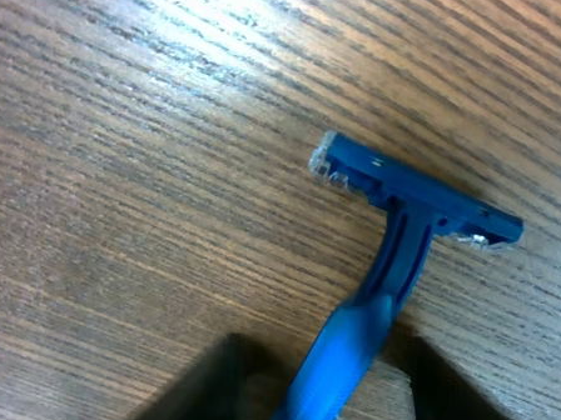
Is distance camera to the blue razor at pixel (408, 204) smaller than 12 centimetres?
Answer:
yep
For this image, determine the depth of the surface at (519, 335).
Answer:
It's roughly 9.2 centimetres from the lens.
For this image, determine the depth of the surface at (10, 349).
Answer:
Roughly 10.8 centimetres.
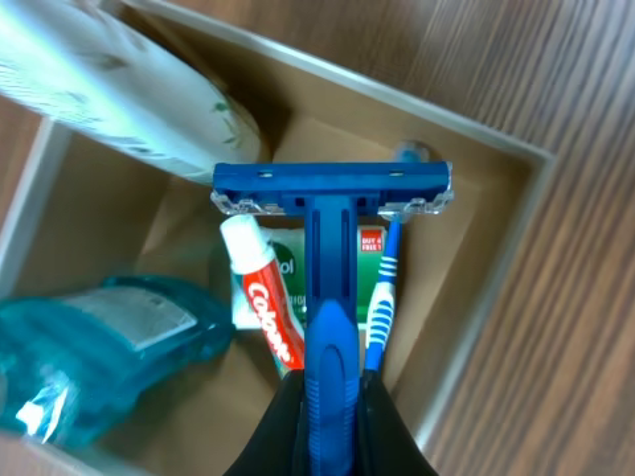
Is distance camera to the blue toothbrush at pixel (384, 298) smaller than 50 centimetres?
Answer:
yep
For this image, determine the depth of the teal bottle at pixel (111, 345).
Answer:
It's roughly 17.3 centimetres from the lens.
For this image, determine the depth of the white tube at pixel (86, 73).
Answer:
Roughly 12.0 centimetres.
